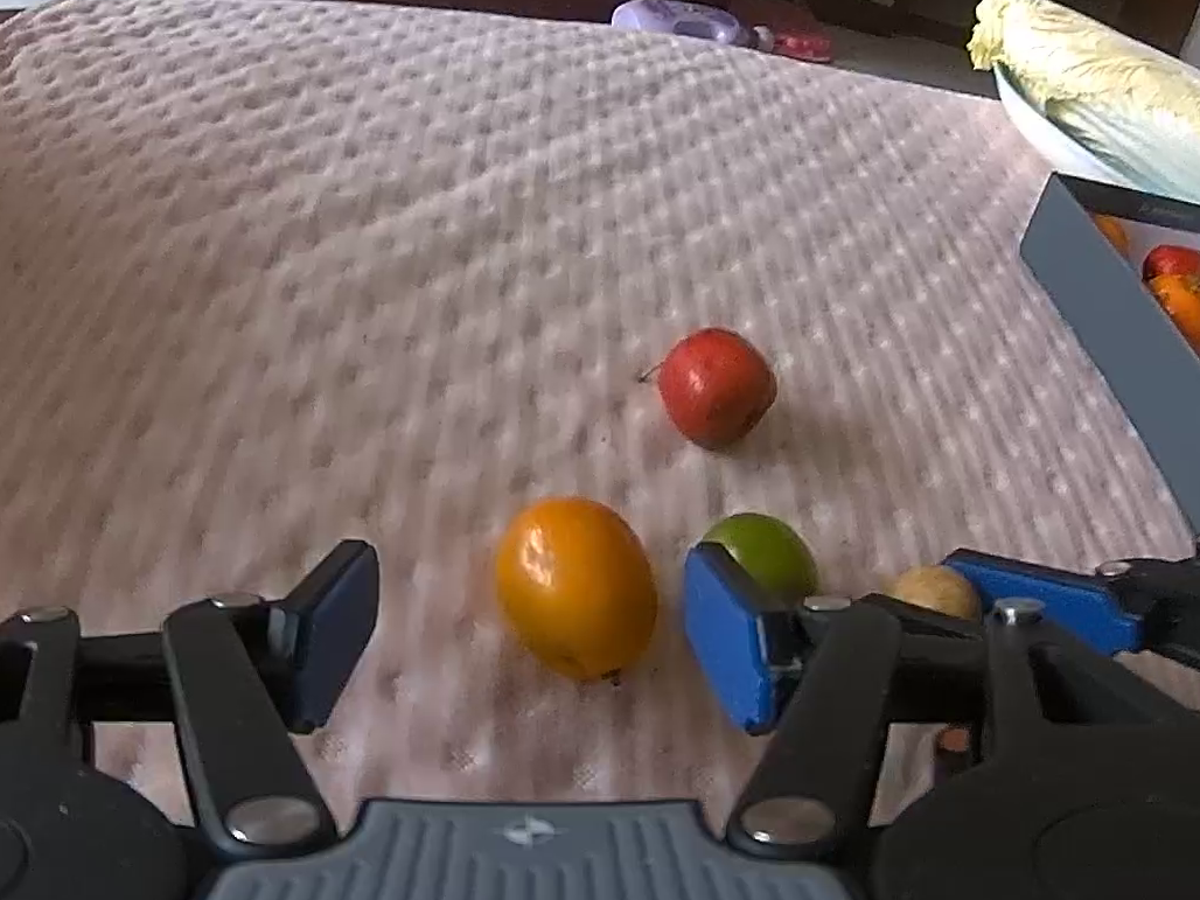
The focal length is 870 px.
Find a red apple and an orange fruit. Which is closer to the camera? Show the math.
Red apple: pixel (714, 385), depth ≈ 22.4 cm
Orange fruit: pixel (576, 604), depth ≈ 16.9 cm
Comparison: 16.9 < 22.4
Closer: orange fruit
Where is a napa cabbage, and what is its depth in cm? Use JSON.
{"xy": [1118, 97], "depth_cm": 40.0}
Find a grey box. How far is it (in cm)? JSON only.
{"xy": [1141, 350], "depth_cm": 26.5}
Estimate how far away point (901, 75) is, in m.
1.890
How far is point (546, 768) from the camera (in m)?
0.164
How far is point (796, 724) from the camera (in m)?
0.075
